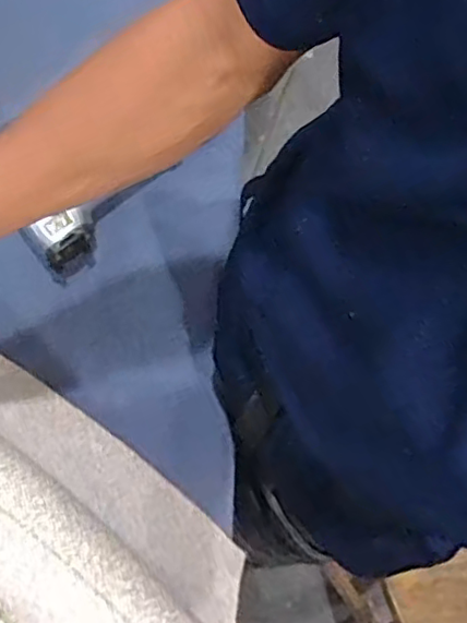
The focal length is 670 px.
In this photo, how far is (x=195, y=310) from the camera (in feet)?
2.091

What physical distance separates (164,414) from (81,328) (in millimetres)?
104

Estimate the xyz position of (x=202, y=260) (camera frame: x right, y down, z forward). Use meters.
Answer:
(-0.030, -0.050, 0.642)

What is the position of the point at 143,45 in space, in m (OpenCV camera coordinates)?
(-0.050, -0.151, 0.360)

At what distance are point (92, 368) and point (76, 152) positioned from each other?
26.9cm

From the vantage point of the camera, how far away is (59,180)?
37.5 cm

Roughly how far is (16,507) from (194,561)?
23.4 cm

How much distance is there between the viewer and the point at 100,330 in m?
0.602

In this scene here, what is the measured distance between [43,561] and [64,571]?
12 millimetres

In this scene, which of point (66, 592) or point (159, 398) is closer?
point (66, 592)

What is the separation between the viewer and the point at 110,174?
15.10 inches

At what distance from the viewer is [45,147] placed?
36.5cm

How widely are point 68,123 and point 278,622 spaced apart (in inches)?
45.19

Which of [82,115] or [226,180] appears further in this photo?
[226,180]

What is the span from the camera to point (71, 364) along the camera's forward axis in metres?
0.590

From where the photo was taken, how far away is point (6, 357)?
571mm

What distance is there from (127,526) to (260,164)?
34.1 centimetres

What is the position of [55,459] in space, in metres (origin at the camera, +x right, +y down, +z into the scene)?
(-0.141, 0.115, 0.539)

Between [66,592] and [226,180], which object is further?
[226,180]

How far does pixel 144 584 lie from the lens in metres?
0.368

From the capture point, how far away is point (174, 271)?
63.1cm
